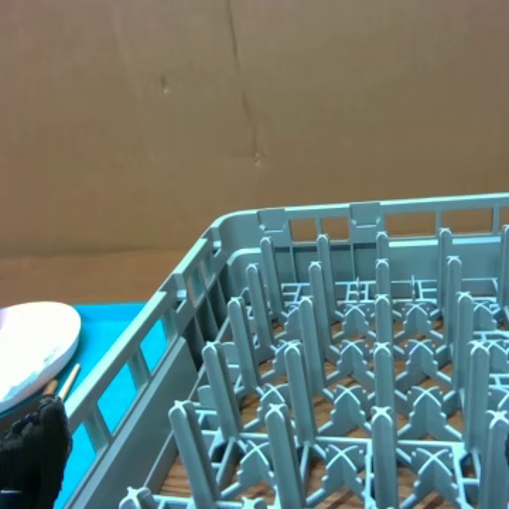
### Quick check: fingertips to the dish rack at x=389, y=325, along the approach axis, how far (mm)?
245 millimetres.

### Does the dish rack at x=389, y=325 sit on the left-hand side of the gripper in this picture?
Nope.

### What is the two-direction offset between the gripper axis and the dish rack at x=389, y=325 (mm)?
83 millimetres right, 138 millimetres down.

